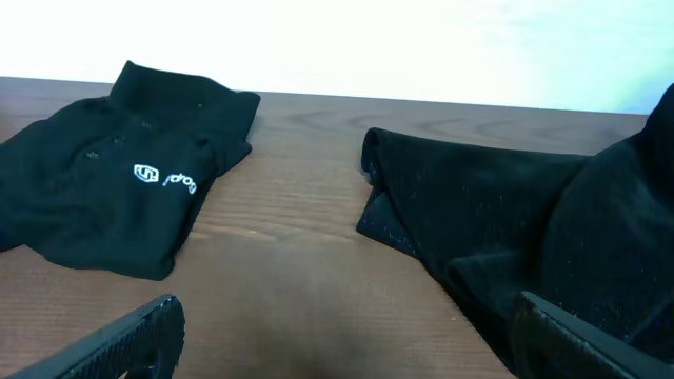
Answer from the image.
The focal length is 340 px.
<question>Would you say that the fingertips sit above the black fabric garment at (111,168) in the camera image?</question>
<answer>No</answer>
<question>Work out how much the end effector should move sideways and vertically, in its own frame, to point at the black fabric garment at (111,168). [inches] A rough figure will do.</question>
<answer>Left by 9in, down by 2in</answer>
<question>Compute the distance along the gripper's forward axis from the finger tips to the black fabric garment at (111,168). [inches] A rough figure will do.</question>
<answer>9in</answer>
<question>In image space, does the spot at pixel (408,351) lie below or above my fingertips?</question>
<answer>Below</answer>
